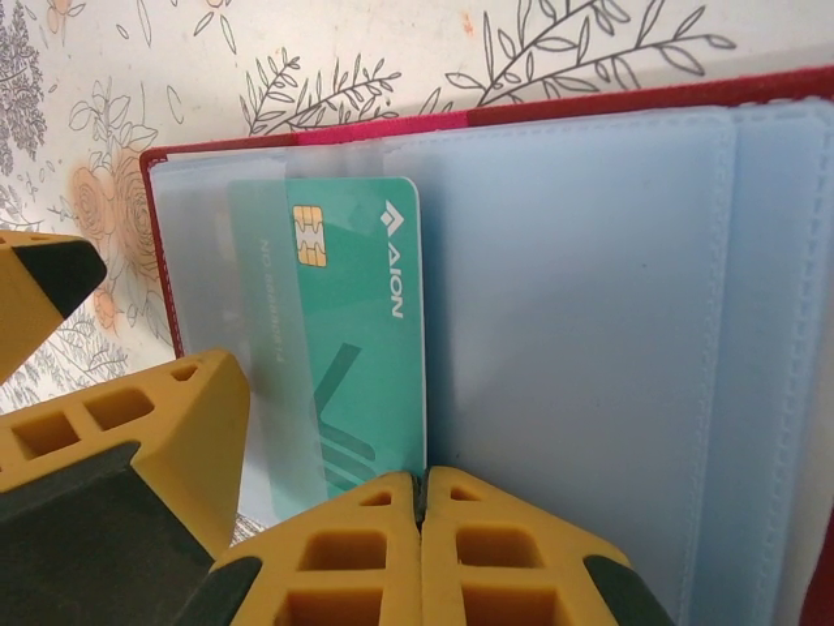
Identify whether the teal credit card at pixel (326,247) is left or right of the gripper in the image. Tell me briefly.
Left, no doubt.
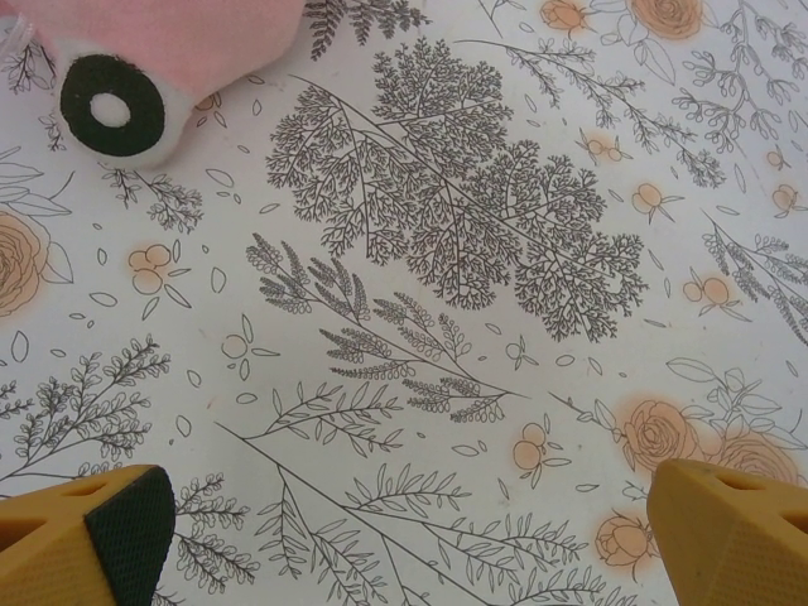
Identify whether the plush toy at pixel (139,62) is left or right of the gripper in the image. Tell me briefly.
Left, no doubt.
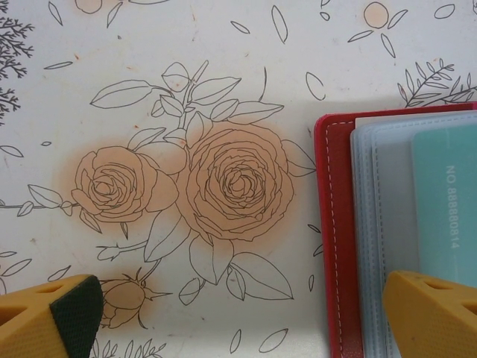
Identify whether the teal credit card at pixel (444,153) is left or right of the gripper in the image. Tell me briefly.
Right, no doubt.
